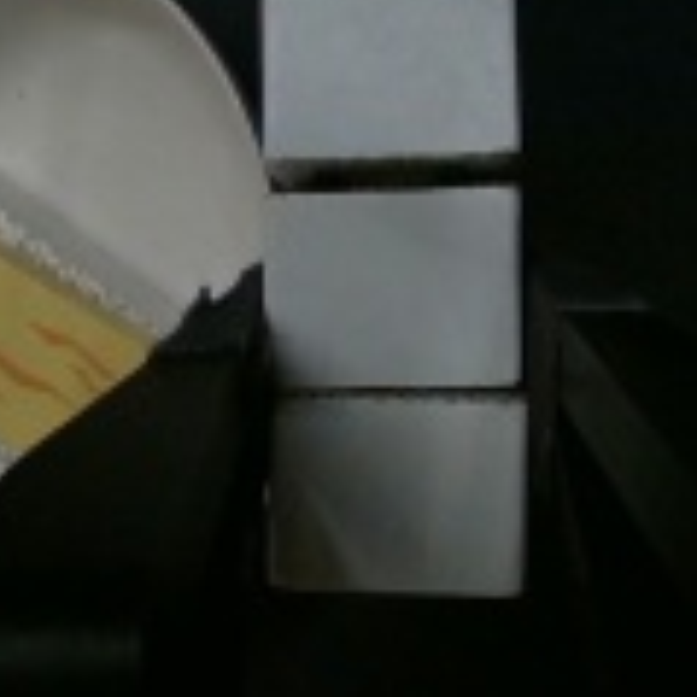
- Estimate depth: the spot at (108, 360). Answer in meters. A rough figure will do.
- I'd say 0.19 m.
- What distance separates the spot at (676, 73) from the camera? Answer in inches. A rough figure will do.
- Close to 8 in.
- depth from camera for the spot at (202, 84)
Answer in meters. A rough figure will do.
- It's about 0.19 m away.
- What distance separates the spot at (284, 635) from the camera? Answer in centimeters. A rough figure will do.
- Its depth is about 22 cm.
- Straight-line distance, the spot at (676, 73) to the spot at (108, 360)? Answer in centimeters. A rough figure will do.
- 13 cm
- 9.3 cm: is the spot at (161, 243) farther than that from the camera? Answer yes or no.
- Yes.
